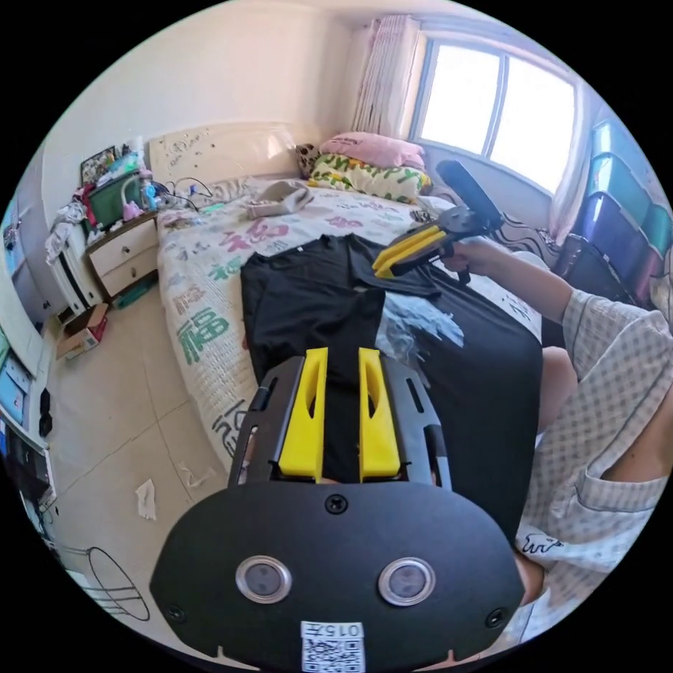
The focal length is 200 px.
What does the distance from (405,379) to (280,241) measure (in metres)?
0.538

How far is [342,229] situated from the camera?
2.014ft

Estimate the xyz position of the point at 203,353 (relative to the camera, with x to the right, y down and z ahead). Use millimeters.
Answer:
(-203, 23, 268)

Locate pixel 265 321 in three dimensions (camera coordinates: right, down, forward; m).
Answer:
(-0.111, -0.024, 0.304)

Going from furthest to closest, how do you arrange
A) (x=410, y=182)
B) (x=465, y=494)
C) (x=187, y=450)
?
(x=410, y=182) > (x=187, y=450) > (x=465, y=494)

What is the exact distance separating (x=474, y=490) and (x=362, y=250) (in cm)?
52.7

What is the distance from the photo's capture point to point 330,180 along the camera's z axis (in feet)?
4.055

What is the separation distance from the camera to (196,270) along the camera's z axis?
429 mm

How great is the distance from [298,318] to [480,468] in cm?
33.1

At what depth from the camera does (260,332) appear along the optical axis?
0.288 meters

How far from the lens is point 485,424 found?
216 millimetres

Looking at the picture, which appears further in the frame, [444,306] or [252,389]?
[444,306]

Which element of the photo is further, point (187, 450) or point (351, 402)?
point (187, 450)

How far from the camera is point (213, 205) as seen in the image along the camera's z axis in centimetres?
85.8

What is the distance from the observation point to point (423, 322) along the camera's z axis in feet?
1.143

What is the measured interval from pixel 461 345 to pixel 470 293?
0.689 feet

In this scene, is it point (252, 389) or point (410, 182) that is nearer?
point (252, 389)

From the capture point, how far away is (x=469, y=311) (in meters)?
0.392

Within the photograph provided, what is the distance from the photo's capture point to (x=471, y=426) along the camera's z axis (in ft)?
0.699

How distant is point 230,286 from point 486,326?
1.803ft

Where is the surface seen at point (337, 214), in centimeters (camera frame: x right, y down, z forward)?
(0.0, -49.2, 73.2)

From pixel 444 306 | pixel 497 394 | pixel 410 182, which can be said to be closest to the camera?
pixel 497 394

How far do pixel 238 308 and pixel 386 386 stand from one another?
0.322 meters
